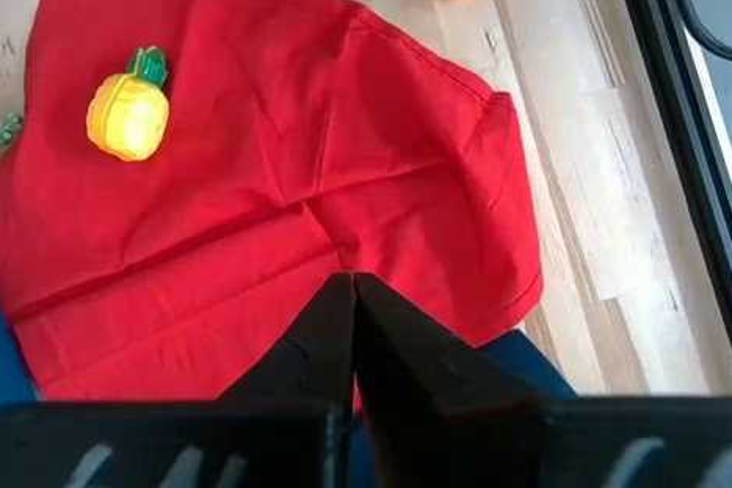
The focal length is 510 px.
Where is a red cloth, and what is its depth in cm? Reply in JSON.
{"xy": [336, 163], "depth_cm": 35.0}
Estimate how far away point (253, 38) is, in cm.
36.3
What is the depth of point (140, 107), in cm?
32.1
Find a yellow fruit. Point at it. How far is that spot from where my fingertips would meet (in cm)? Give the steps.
Where the fingertips would meet: at (358, 292), depth: about 10.9 cm
Yellow fruit: at (127, 112), depth: about 31.8 cm
Forward = object depth - fingertip depth = 31.8 - 10.9 = 20.9 cm
Right of the fingertips: about -12.4 cm
Down from the fingertips: about -7.7 cm
Distance = sqrt(forward^2 + right^2 + down^2) = sqrt(20.9^2 + (-12.4)^2 + (-7.7)^2) = 25.5 cm
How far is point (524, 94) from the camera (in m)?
0.370
